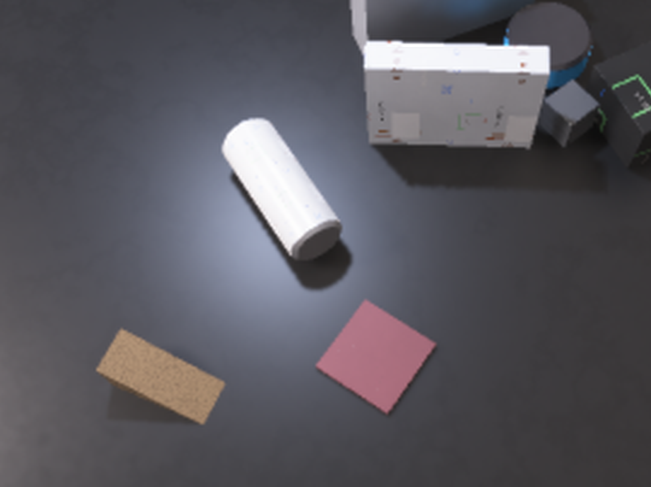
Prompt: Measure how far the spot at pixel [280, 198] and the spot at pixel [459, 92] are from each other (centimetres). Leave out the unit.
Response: 18

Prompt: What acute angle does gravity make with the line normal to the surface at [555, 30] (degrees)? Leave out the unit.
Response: 0

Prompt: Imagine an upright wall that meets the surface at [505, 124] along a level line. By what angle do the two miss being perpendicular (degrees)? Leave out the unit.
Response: 90

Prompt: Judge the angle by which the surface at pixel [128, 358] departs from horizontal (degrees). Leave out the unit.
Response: 24

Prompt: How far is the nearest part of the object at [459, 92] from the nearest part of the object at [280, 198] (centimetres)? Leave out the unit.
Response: 8

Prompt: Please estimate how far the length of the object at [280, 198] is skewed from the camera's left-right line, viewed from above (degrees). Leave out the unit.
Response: 59

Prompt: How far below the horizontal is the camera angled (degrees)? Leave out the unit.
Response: 63

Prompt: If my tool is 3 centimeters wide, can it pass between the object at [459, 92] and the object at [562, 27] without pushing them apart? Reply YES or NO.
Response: YES

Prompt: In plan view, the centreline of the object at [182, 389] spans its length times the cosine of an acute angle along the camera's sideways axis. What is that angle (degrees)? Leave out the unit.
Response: 25

